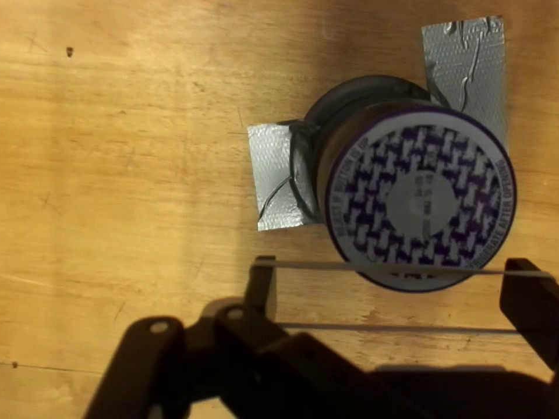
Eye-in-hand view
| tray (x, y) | no tray in this image |
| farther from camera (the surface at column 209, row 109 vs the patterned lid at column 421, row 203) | the surface at column 209, row 109 |
